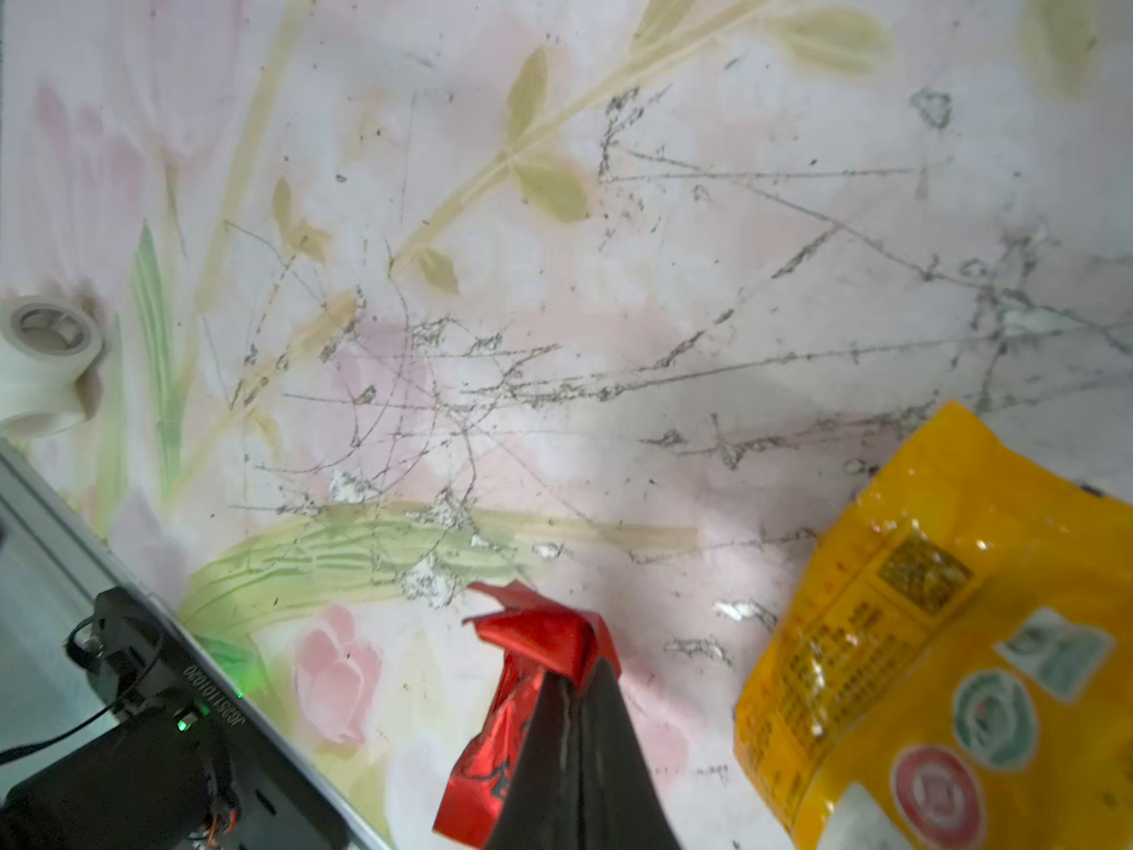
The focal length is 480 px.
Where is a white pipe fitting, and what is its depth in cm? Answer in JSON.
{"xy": [33, 357], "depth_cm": 23.1}
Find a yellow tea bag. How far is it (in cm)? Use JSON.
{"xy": [968, 623], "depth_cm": 8.7}
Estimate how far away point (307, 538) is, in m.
0.207
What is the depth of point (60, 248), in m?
0.256
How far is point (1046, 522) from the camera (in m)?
0.083
